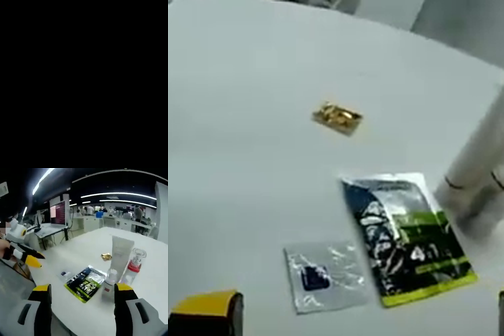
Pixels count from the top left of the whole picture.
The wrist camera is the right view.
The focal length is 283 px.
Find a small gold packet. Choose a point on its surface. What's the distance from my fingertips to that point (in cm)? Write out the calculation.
Where the fingertips would meet: pixel (365, 275), depth ~ 12.4 cm
Small gold packet: pixel (336, 117), depth ~ 41.2 cm
Ahead = object depth - fingertip depth = 41.2 - 12.4 = 28.8 cm
Right of the fingertips ~ -4.8 cm
Down from the fingertips ~ -12.2 cm
Total distance = sqrt(ahead**2 + right**2 + down**2) = sqrt(28.8**2 + (-4.8)**2 + (-12.2)**2) = 31.6 cm
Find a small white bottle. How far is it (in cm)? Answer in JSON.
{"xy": [487, 200], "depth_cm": 29.4}
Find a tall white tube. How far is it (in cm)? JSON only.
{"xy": [491, 132], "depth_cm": 28.4}
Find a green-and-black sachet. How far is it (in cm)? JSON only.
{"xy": [407, 235], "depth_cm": 28.9}
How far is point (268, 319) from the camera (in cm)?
18.0
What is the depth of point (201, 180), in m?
0.247
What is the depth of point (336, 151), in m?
0.358
